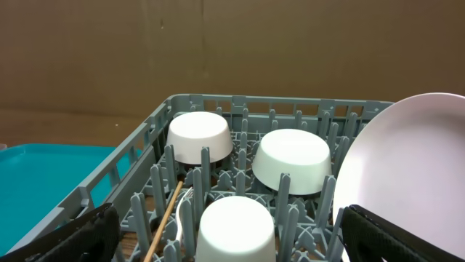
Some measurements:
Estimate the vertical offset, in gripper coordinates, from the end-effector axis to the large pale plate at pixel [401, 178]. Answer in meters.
0.078 m down.
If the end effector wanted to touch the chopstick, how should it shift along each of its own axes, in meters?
0.086 m left, 0.157 m down, 0.125 m forward.
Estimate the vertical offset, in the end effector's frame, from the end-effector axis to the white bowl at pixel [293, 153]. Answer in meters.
0.089 m down.
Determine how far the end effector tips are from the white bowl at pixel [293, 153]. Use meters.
0.239 m.
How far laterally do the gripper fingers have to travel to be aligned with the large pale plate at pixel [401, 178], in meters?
0.179 m right.
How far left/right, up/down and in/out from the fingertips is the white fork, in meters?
0.056 m left, 0.137 m down, 0.115 m forward.
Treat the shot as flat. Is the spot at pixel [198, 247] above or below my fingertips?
Below.
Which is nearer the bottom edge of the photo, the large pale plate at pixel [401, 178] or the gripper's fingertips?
The gripper's fingertips.
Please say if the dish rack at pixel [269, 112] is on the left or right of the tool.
Right.
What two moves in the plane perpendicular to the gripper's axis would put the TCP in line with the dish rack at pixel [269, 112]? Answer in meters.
0.080 m right, 0.106 m down.
